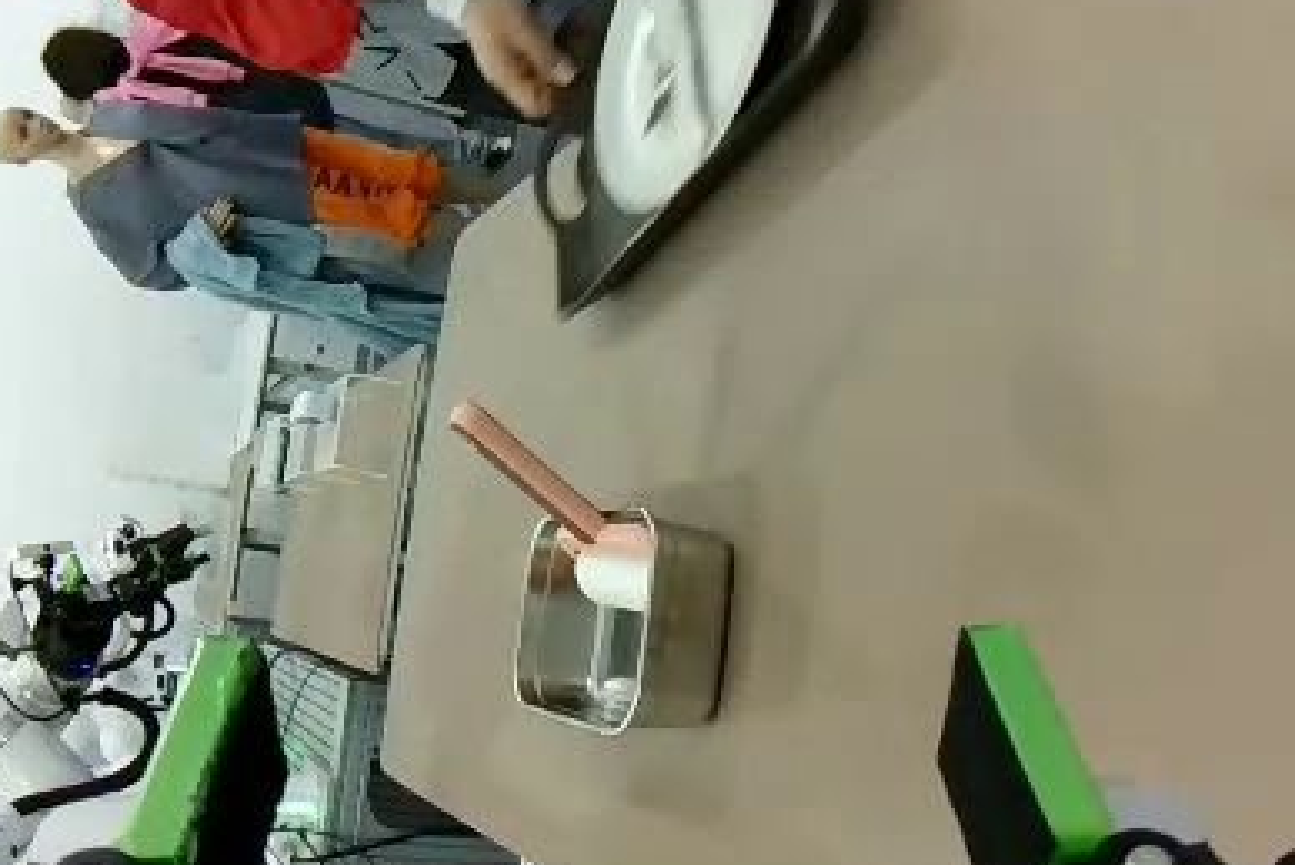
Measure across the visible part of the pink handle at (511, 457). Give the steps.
Real size ≈ 10.8 cm
Edge pixels: (455, 408), (598, 534)
Size in the image = √((598 - 455)² + (534 - 408)²) = 191 px
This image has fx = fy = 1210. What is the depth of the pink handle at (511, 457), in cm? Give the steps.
Distance from the camera = focal length × real size / size in the image = 1210 × 10.8 / 191 = 68.4 cm
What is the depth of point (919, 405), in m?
0.549
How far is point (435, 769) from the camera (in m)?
1.036
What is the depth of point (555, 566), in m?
0.789
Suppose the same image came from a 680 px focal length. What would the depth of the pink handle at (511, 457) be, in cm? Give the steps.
Distance from the camera = focal length × real size / size in the image = 680 × 10.8 / 191 = 38.5 cm
